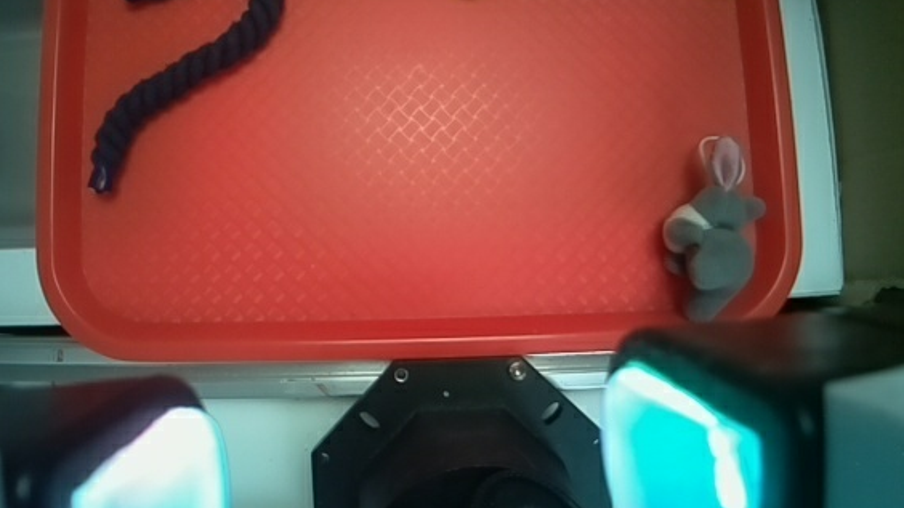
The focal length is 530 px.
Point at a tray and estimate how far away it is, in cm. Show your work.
Location: (414, 308)
Endpoints: (42, 95), (789, 95)
Size in pixels = 789 - 42 = 747 px
True size ≈ 41.5 cm
Depth = focal length * true size / size in pixels = 530 * 41.5 / 747 = 29.4 cm
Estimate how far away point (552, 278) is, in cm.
29.2
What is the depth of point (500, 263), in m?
0.292
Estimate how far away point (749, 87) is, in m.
0.300
